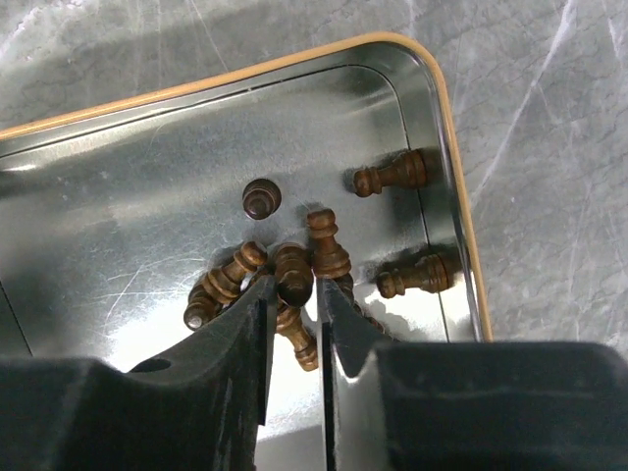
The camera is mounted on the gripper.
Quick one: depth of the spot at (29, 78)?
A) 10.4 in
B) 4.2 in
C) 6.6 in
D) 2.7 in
C

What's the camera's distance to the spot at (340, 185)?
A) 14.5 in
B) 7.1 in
B

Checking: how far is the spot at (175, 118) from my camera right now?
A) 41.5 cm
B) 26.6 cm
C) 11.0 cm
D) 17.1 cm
D

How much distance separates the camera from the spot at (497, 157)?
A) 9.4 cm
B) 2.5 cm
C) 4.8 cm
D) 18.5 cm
D

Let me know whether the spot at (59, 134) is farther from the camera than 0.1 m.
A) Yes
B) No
A

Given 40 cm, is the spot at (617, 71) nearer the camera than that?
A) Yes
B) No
A

